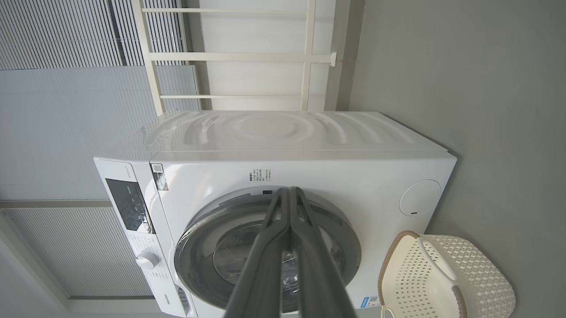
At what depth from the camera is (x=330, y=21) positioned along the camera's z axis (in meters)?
1.08

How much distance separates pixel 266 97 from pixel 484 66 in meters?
0.92

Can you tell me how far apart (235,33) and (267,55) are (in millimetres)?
185

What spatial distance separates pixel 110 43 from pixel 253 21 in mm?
719

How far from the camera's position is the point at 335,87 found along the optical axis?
1.11 m

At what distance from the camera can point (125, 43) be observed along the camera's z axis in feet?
3.44

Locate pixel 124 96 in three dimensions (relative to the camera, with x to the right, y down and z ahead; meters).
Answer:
(-0.849, -0.336, 1.148)

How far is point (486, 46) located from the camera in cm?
40.9

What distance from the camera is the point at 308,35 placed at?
1024 millimetres

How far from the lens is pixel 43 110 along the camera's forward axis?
1141mm

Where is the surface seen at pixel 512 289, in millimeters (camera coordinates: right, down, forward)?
(397, 226, 345)

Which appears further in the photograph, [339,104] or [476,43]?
[339,104]

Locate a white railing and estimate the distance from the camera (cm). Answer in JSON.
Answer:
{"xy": [238, 58], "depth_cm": 105.4}

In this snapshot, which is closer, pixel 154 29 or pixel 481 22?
pixel 481 22

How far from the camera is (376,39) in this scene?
0.85m

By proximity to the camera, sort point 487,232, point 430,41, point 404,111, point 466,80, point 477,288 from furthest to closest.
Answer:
point 404,111 > point 430,41 > point 466,80 > point 487,232 > point 477,288

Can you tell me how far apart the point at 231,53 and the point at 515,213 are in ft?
3.67

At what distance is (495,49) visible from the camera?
0.39 metres
